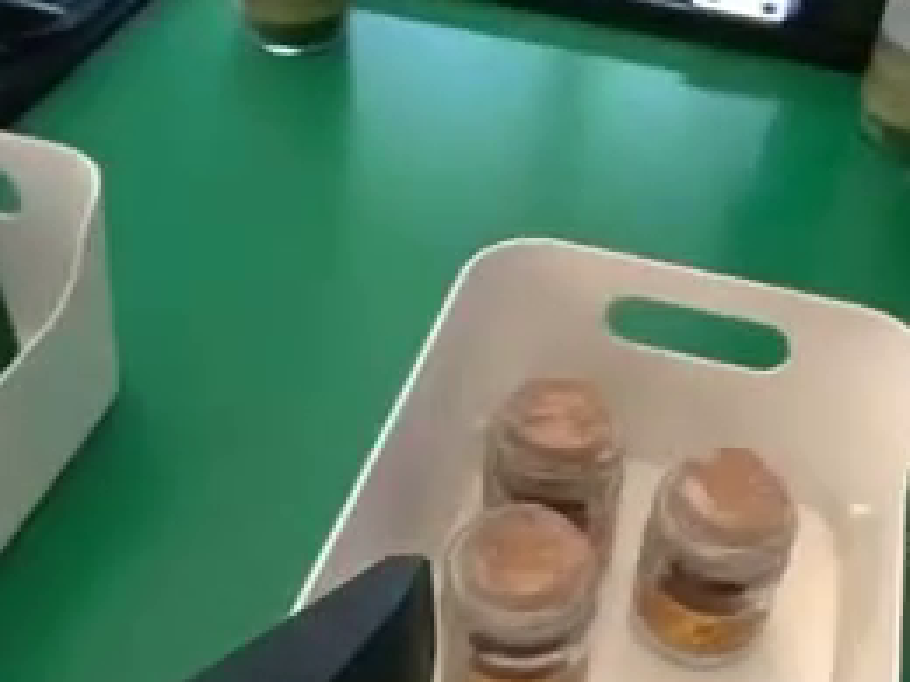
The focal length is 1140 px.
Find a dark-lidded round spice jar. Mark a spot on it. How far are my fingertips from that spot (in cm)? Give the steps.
Where the fingertips would meet: pixel (695, 616), depth ≈ 11.0 cm
Dark-lidded round spice jar: pixel (726, 515), depth ≈ 29.8 cm
Forward = object depth - fingertip depth = 29.8 - 11.0 = 18.8 cm
Right of the fingertips ≈ 2.6 cm
Down from the fingertips ≈ 0.7 cm
Straight-line distance = √(forward² + right² + down²) = √(18.8² + 2.6² + 0.7²) = 19.0 cm
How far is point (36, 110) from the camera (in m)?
0.516
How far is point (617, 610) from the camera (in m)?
0.345
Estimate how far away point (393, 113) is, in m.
0.541
